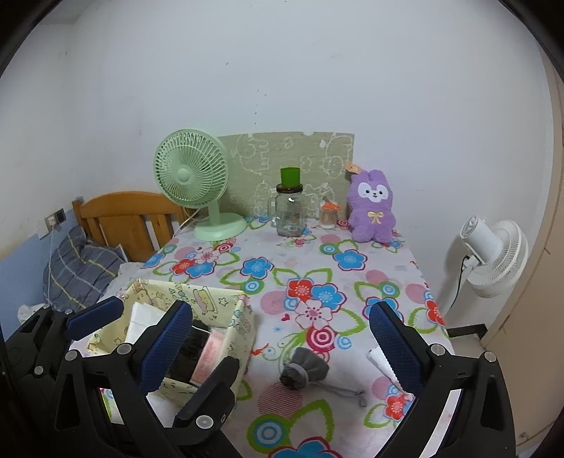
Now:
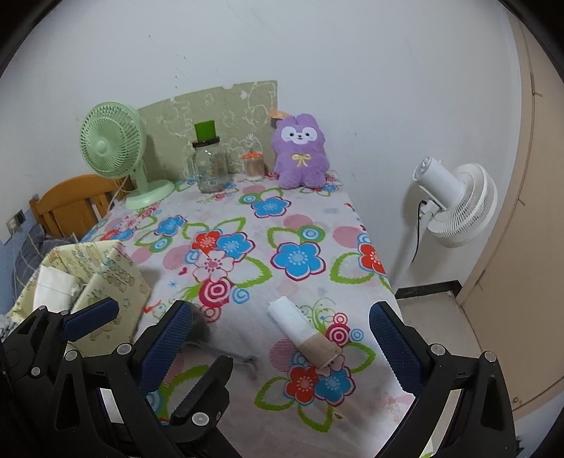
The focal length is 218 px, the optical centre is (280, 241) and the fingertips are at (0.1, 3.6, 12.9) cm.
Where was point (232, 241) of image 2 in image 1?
[325, 292]
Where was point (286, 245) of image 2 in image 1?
[372, 299]
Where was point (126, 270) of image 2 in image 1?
[247, 320]
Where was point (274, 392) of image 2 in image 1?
[376, 414]
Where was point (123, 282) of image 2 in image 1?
[246, 330]
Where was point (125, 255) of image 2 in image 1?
[248, 306]
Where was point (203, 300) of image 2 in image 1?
[311, 345]
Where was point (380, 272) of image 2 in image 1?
[441, 324]
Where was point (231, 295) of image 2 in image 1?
[335, 341]
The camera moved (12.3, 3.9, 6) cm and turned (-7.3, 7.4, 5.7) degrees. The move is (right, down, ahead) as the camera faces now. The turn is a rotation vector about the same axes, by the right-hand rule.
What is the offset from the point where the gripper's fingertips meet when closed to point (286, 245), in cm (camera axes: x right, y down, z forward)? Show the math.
Same point in image 1: (372, 299)
Lens distortion: too large to triangulate
Depth: about 35.0 cm
Right of the camera = (x - centre x) * depth / focal length = (286 - 280) * 35.0 / 218 = 1.0 cm
Down from the camera = (y - centre y) * depth / focal length = (245 - 241) * 35.0 / 218 = 0.6 cm
Offset = (right, down, depth) - fingertips = (1.0, 0.6, 35.0) - (0.1, 3.6, 12.9) = (0.9, -3.0, 22.1) cm
Would the fingertips close on that exact spot? no
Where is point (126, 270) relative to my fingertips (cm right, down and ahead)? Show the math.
Same point in image 1: (247, 320)
Lens distortion: too large to triangulate
Depth: about 22.1 cm
Right of the camera: about -19.3 cm
Down from the camera: about 3.7 cm
Offset = (right, down, depth) - fingertips = (-19.3, 3.7, 22.1) - (0.1, 3.6, 12.9) = (-19.4, 0.1, 9.2) cm
Would the fingertips close on that exact spot? no
